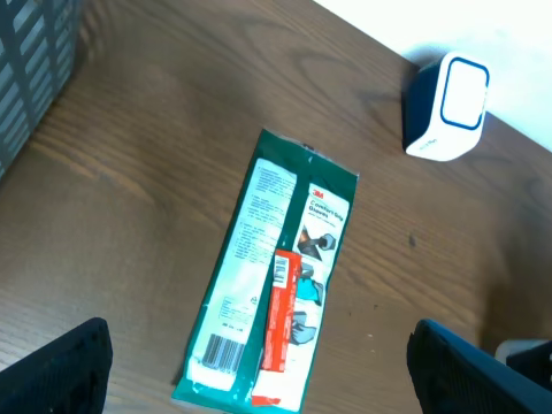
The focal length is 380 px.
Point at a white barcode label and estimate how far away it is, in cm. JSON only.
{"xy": [224, 350], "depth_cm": 36.7}
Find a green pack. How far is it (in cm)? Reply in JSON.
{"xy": [298, 190], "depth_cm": 43.5}
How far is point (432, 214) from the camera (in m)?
0.52
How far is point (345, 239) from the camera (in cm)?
45.7
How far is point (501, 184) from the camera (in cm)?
58.3
